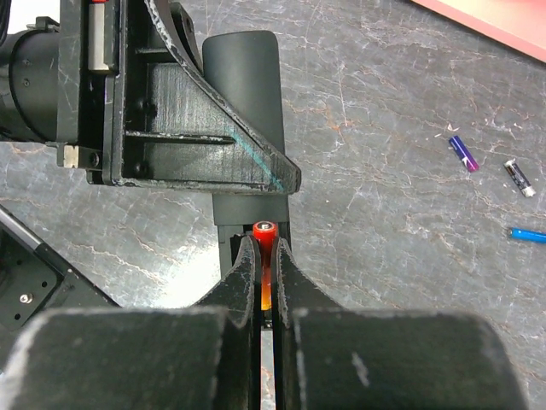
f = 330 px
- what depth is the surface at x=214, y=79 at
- 16.4 cm
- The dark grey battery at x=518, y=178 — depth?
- 34.9 cm
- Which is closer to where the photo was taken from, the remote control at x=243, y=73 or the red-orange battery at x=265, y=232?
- The red-orange battery
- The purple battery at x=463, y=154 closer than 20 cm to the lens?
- No
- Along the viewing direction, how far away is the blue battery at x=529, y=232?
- 33.4 cm
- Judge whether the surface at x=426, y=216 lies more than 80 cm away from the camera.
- No
